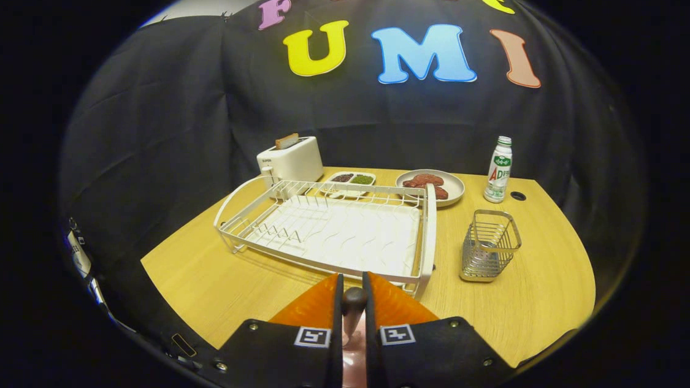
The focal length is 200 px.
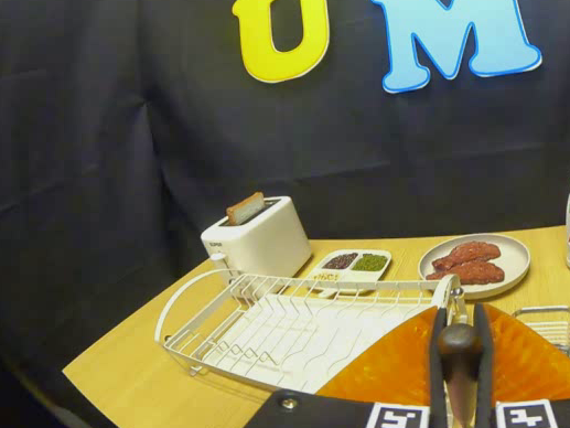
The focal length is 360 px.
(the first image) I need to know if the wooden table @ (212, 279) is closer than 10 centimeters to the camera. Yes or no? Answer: No.
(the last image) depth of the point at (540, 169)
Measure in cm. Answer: 56.6 centimeters.
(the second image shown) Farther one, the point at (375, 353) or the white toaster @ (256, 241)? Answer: The white toaster @ (256, 241).
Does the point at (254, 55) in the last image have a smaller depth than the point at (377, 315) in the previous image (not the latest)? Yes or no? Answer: No.
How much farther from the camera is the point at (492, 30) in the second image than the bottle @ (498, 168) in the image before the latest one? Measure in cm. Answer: 12.3 centimeters.
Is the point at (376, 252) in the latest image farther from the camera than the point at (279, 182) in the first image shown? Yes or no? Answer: Yes.
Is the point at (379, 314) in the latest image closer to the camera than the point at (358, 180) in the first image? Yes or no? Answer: Yes.
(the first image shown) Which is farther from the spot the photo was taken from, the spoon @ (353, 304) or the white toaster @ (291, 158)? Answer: The white toaster.
